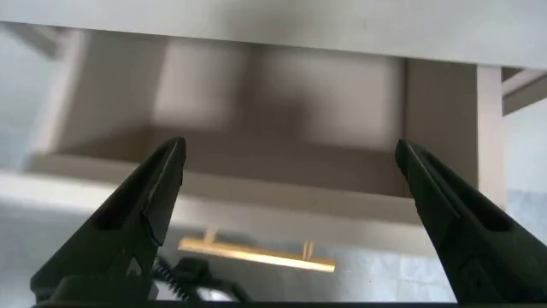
(1) What is the distance between the camera and pixel (31, 262)? Answer in cm. Number only.
Solution: 65.9
(2) depth of pixel (64, 229)
Answer in cm. Number only.
Solution: 64.5
(3) distance camera pixel (303, 283)
Answer in cm. Number only.
Solution: 61.8
